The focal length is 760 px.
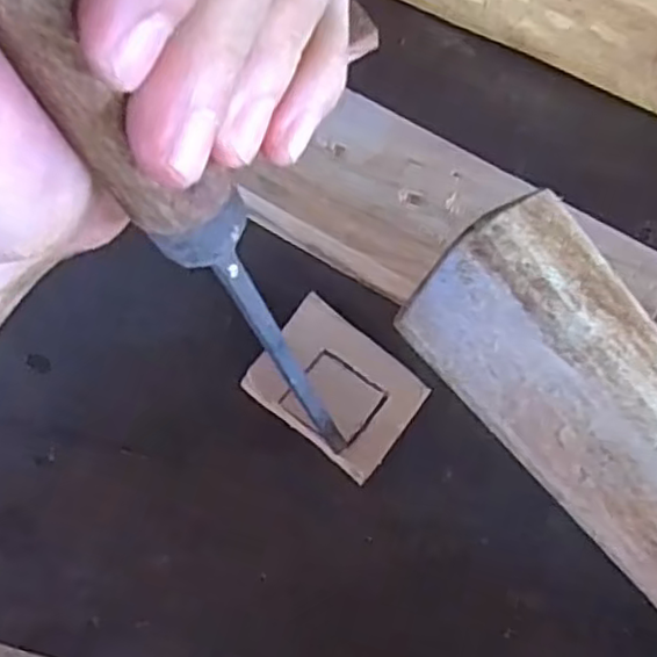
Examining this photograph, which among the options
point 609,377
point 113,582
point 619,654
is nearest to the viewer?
point 609,377

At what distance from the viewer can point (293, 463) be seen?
0.911 feet

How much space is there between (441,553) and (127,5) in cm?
20.3

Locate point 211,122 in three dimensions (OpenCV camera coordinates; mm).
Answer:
(-19, -33, 133)

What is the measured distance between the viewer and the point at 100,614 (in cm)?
26.5

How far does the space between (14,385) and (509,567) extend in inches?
7.73

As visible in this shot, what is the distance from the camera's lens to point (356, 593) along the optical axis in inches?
10.15

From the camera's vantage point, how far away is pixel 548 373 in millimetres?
200

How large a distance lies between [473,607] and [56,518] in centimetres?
15.3

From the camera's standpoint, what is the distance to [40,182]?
0.136 metres

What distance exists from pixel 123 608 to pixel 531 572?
0.143 m

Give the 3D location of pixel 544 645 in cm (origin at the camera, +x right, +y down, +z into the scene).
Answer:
(7.4, 10.8, 24.6)

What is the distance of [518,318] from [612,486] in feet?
0.174

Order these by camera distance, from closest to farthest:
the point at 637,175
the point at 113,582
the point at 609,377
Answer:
the point at 609,377, the point at 113,582, the point at 637,175

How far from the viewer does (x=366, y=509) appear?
0.269 m

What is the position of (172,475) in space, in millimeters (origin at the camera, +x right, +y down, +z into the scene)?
(-57, 55, 282)

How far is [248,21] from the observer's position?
0.129 metres

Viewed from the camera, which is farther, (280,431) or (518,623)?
(280,431)

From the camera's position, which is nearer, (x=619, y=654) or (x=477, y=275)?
(x=477, y=275)

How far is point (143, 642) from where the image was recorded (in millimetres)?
258

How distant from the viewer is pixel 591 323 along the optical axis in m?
0.197

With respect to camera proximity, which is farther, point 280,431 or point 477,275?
point 280,431

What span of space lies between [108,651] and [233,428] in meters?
0.088
